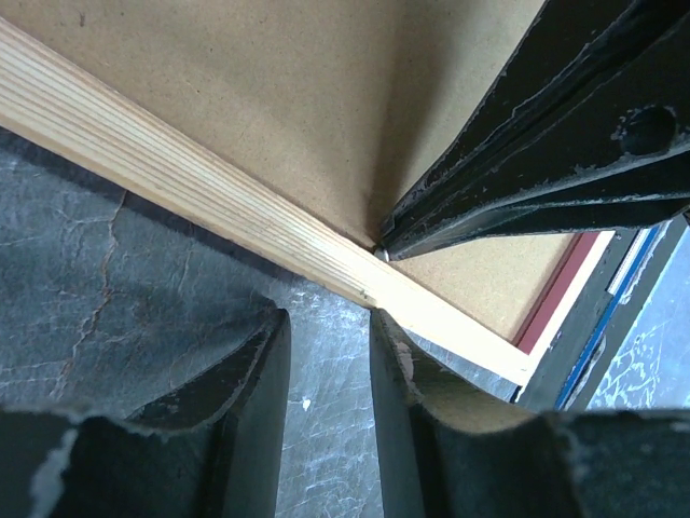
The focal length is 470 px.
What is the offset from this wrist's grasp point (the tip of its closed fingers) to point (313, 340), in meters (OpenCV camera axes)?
(-0.006, 0.010, 0.015)

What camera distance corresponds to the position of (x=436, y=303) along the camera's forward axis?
170 millimetres

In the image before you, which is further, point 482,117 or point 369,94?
point 369,94

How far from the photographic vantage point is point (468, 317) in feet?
0.61

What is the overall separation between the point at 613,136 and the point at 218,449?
8.3 cm

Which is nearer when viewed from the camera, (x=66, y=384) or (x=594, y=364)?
(x=66, y=384)

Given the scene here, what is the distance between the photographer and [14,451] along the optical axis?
0.03 m

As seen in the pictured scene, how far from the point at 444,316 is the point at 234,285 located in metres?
0.08

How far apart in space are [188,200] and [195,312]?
4.5 cm

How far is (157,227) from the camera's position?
0.383ft

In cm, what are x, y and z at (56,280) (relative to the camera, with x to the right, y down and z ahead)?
(-6.7, 0.5, 10.6)

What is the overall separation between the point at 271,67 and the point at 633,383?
446 mm

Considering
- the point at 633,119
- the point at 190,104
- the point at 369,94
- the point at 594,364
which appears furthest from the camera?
the point at 594,364

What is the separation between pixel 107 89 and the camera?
0.08 meters

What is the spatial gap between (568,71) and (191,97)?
77 mm

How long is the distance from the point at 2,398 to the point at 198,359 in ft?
0.16

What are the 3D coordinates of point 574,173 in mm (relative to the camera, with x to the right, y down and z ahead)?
(45, -17, 92)

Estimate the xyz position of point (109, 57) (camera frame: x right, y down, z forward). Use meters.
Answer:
(-0.046, -0.039, 0.089)

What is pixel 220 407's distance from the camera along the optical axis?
0.07 m

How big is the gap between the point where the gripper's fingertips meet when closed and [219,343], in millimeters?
34

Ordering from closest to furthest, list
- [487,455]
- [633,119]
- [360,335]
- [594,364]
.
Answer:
1. [487,455]
2. [633,119]
3. [360,335]
4. [594,364]

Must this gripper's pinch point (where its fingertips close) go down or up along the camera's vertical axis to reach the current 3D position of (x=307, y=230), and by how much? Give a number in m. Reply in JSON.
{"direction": "up", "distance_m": 0.026}

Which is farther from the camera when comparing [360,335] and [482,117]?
[360,335]

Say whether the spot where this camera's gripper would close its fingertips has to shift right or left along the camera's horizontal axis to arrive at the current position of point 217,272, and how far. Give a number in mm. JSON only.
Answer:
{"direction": "left", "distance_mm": 31}

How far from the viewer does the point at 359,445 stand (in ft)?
0.67

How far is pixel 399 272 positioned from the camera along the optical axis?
0.15 meters

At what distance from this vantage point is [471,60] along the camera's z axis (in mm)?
149
